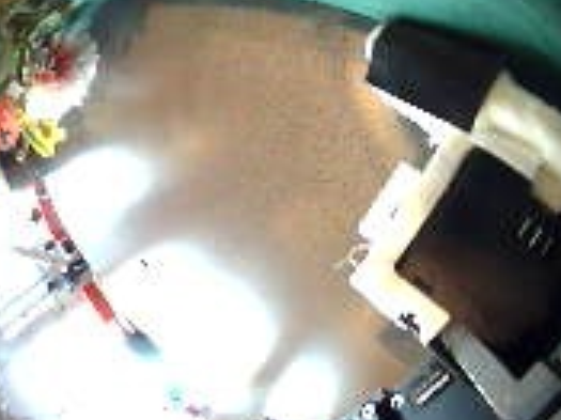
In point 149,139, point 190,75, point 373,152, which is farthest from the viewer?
point 149,139

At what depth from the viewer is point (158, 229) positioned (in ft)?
0.519

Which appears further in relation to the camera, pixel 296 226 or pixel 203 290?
pixel 203 290

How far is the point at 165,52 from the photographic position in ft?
0.303

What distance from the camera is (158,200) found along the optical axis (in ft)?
0.467

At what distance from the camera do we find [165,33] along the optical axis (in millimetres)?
88

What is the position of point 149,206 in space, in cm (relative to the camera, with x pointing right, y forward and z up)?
(-8.8, 15.3, 0.3)

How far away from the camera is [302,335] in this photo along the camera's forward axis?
121mm

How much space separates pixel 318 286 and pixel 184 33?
0.119m

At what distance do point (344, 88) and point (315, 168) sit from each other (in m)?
0.026

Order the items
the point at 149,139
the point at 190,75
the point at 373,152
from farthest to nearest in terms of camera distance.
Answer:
1. the point at 149,139
2. the point at 190,75
3. the point at 373,152

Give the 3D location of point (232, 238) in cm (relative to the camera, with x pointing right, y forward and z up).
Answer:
(-2.3, 11.7, -1.4)

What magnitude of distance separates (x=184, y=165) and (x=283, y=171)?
0.056 metres

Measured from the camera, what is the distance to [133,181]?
152 mm

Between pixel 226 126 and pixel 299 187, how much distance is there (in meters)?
0.037

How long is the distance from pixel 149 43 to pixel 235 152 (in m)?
0.074

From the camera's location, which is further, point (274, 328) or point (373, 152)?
point (274, 328)

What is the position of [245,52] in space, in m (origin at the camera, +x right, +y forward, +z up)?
(-0.013, 0.073, 0.052)

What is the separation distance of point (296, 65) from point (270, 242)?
0.068m

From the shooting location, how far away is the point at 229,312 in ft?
0.509

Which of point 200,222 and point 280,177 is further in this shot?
point 200,222

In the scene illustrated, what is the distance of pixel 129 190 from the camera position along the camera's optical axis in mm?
161

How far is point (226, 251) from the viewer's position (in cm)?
12.5
